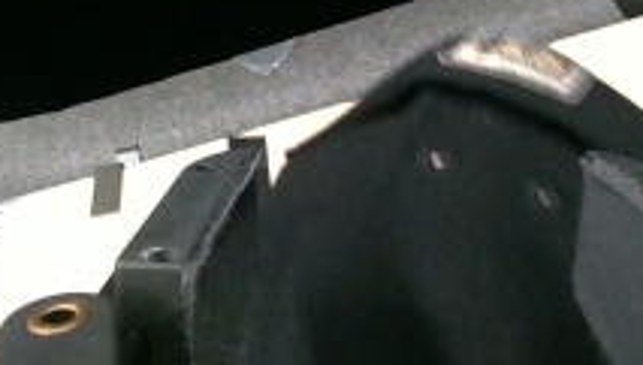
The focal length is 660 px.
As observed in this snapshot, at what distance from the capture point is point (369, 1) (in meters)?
1.25

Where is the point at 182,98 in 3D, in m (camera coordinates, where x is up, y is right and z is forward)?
(0.187, -0.303, 1.450)

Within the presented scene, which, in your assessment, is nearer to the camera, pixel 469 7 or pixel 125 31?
pixel 125 31

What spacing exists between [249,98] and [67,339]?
4.473 ft

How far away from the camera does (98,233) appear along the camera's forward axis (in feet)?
1.54

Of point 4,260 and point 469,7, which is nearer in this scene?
point 4,260

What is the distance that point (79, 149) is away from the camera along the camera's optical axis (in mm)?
1424

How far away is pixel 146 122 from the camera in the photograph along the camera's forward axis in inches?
56.20

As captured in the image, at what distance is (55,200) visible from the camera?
494 mm

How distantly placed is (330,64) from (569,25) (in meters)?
0.52

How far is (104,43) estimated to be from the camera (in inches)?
46.46

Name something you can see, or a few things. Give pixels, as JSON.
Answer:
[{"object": "black cloth", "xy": [424, 285]}]

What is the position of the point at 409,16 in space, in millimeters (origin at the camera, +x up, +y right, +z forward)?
(377, 199, 1463)

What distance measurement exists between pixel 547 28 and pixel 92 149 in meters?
1.00

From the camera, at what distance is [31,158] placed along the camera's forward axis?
1.44 metres

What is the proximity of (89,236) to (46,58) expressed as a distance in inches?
32.46

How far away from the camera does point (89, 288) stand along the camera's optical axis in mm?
446

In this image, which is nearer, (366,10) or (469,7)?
(366,10)
